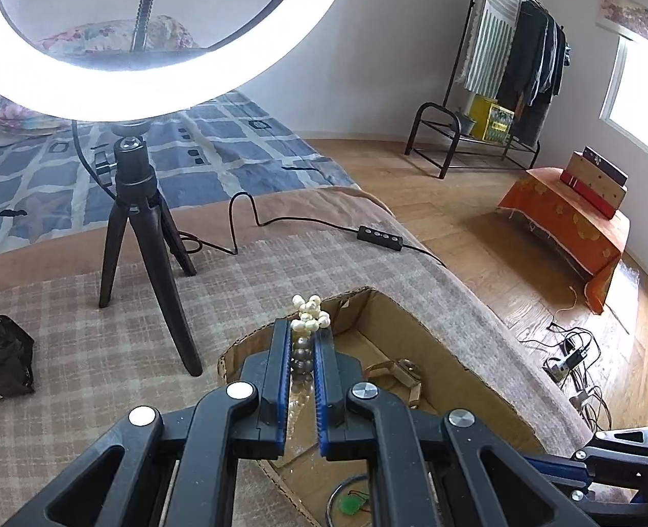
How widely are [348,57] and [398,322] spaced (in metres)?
1.68

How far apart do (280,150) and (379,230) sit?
0.37 metres

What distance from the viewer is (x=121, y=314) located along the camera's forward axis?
0.28m

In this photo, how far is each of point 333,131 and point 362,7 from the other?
2.570ft

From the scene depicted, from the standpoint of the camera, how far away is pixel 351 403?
7.8 cm

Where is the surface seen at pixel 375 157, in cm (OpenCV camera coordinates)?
(29.9, -60.0, 170.9)

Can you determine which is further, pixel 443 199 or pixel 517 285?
pixel 443 199

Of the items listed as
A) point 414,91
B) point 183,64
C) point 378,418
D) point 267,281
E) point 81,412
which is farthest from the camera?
point 414,91

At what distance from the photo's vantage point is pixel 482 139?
1794 mm

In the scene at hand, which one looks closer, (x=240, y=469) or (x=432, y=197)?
(x=240, y=469)

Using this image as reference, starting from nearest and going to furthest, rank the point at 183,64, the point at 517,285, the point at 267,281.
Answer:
1. the point at 183,64
2. the point at 267,281
3. the point at 517,285

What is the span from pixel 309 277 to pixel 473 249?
101.5 cm

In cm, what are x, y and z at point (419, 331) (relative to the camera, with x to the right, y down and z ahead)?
(8.7, 6.2, 27.4)

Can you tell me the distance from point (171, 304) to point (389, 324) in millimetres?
198

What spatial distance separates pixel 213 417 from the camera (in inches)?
2.63

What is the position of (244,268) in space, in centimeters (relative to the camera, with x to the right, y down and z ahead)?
(-9.5, 0.7, 36.9)

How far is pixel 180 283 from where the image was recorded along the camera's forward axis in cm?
33.2

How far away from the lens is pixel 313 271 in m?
0.39

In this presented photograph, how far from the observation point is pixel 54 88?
0.10 m

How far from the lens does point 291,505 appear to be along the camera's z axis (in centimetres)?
18.5

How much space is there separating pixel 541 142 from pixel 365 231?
2.89 metres

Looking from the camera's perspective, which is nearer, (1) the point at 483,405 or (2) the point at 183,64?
(2) the point at 183,64

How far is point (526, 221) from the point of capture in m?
1.39
